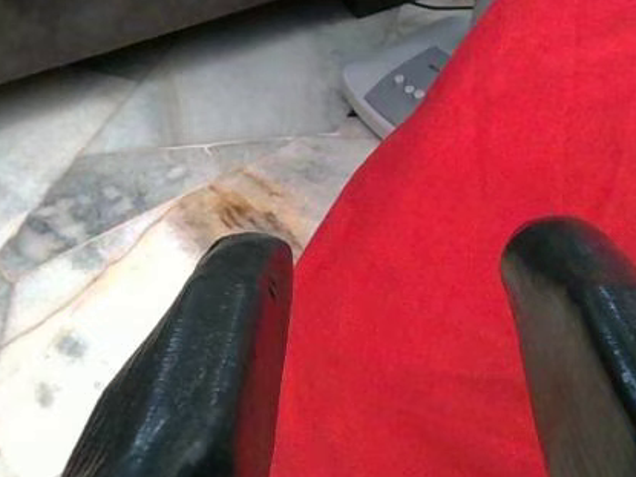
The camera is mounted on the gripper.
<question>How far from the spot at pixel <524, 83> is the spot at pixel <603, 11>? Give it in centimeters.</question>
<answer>4.8 centimeters or so.</answer>
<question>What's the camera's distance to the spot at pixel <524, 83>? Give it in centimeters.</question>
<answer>Depth: 30.4 centimeters.</answer>
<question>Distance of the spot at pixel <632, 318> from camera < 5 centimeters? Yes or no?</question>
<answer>no</answer>
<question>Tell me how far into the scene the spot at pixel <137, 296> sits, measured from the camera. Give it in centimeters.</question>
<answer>Depth: 64.6 centimeters.</answer>
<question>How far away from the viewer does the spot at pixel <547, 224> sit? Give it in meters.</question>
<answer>It's about 0.096 meters away.</answer>
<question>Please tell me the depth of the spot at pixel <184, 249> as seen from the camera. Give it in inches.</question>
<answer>Roughly 26.7 inches from the viewpoint.</answer>
